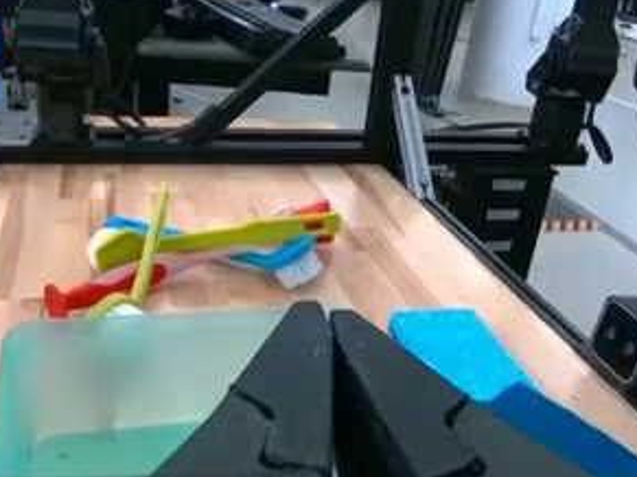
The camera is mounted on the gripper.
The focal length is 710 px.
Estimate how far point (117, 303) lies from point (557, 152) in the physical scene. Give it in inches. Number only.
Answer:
24.8
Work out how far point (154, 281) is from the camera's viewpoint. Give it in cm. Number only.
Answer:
52.3
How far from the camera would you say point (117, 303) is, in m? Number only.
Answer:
0.484
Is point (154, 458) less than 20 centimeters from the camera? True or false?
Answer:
false
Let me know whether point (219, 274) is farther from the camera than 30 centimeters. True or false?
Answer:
true
